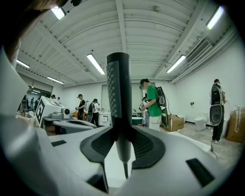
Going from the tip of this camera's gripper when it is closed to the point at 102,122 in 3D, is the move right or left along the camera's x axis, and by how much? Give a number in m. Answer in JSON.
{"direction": "left", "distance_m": 1.117}

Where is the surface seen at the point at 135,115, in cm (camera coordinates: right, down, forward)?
(75.0, 107.8, 339.9)

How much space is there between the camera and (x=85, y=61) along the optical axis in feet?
6.474

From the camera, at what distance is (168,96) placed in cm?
319.3

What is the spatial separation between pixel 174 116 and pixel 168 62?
7.200ft

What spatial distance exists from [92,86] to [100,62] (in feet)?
7.130

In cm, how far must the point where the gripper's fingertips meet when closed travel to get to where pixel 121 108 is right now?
6.0

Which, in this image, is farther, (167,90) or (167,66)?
(167,90)

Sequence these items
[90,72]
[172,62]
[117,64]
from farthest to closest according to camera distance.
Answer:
[90,72]
[172,62]
[117,64]

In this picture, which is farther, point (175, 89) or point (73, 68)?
point (175, 89)

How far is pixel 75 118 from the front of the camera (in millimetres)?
2894

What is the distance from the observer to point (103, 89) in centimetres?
377.9

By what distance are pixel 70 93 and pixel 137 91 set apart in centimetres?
540.5

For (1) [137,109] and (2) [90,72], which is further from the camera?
(1) [137,109]

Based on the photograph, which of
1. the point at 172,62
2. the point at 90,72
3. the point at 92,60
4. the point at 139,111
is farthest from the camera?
the point at 139,111

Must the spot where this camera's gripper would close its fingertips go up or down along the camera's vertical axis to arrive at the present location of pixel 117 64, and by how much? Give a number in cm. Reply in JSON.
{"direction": "up", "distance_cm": 8.9}

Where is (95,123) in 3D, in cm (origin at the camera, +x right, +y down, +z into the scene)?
(-140.1, 129.4, 260.5)

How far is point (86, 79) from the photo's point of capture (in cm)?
356.1

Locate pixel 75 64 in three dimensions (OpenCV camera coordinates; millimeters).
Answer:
(-1982, -1381, 1794)

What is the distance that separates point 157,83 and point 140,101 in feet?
5.280

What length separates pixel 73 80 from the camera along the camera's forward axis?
3427mm

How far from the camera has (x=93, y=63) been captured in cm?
179.2

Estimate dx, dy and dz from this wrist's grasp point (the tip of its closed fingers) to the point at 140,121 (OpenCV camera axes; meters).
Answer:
(0.833, 1.068, 2.488)

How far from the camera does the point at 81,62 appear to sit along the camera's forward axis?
78.93 inches

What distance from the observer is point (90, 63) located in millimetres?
2181

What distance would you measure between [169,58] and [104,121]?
407.2 cm

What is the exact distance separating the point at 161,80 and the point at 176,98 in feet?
5.207
